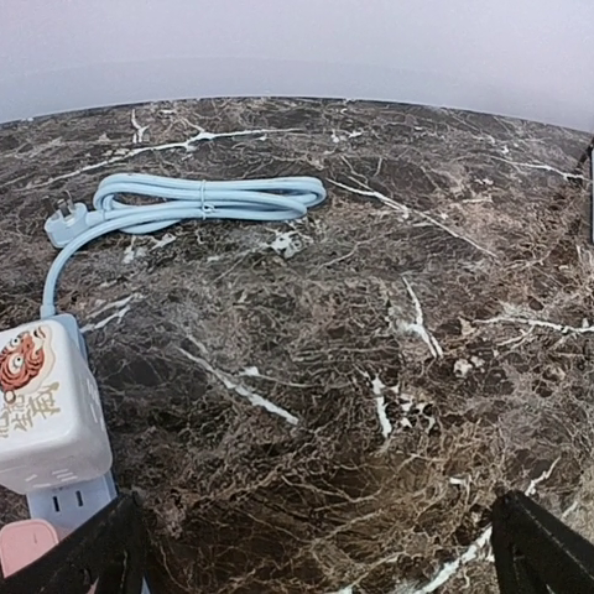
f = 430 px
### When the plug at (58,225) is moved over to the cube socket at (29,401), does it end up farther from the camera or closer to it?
closer

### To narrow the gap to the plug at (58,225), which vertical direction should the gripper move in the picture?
up

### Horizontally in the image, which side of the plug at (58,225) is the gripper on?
right

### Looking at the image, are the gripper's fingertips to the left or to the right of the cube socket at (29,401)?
right

